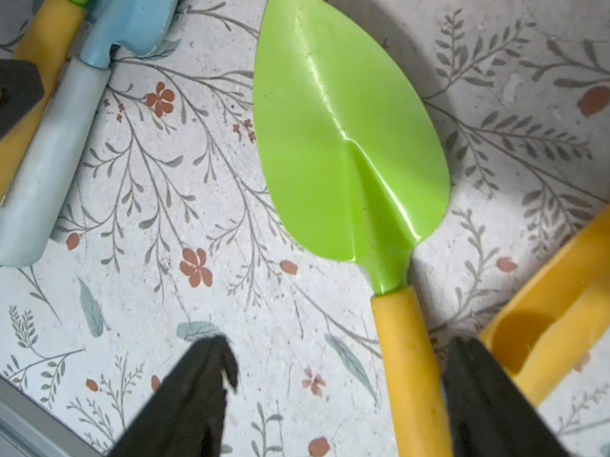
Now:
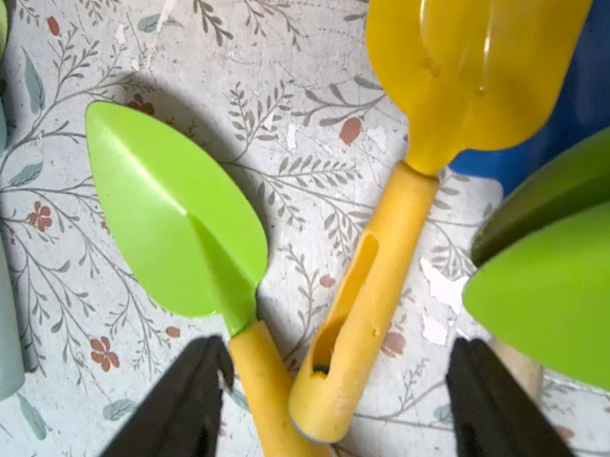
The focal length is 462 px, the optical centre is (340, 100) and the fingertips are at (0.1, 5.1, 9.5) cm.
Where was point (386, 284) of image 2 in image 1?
out of view
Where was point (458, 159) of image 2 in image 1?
out of view
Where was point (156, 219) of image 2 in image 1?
[310, 137]
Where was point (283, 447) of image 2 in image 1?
[427, 436]
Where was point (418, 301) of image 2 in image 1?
out of view
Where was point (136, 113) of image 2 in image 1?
[333, 10]
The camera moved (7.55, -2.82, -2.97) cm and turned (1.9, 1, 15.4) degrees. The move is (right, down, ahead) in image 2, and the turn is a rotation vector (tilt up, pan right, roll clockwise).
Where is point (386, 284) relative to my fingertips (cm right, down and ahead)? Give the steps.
Match in image 1: out of view, so can't triangulate
Depth ≈ 16.6 cm
Right of the camera ≈ 1.7 cm
Down from the camera ≈ 6.2 cm
From the fingertips = (right, down, depth) - fingertips = (1.7, 6.2, 16.6) - (0.1, 5.1, 9.5) = (1.6, 1.1, 7.1) cm
Between the fingers? no
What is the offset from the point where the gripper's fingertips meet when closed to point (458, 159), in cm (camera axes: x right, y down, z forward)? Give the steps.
Match in image 1: out of view, so can't triangulate
Depth ≈ 16.4 cm
Right of the camera = (x - centre x) · depth / focal length = (458 - 340) · 16.4 / 462 = 4.2 cm
Down from the camera = (y - centre y) · depth / focal length = (159 - 100) · 16.4 / 462 = 2.1 cm
From the fingertips = (right, down, depth) - fingertips = (4.2, 2.1, 16.4) - (0.1, 5.1, 9.5) = (4.1, -3.0, 6.9) cm
Between the fingers? no
